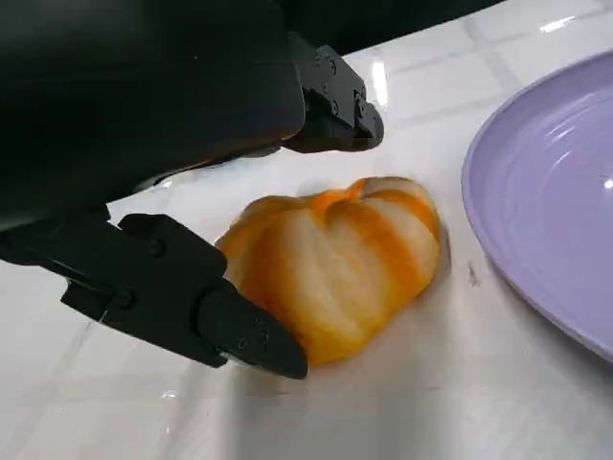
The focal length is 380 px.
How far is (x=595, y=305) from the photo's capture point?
0.415ft

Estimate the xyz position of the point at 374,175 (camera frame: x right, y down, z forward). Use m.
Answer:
(0.038, -0.034, 0.230)

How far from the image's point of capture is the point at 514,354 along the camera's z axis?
12.8 cm

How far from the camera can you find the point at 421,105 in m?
0.272

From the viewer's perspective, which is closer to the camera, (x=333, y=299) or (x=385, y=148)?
(x=333, y=299)

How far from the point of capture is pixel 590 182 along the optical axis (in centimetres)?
16.3

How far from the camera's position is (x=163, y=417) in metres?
0.159

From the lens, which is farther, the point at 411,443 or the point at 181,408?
the point at 181,408

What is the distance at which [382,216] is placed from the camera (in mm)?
145

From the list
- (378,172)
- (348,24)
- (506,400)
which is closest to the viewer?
(506,400)

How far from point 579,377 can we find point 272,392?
10.7 centimetres

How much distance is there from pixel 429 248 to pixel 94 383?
0.174m

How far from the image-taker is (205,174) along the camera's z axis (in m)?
0.313

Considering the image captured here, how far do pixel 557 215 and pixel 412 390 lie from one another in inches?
3.76

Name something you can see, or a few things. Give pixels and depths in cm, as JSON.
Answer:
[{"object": "bread", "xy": [336, 264], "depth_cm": 13.4}]

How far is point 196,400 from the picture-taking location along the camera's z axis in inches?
6.29

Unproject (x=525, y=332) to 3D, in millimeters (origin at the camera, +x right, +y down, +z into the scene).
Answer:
(76, 36, 133)

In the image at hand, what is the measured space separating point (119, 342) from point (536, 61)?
322 mm
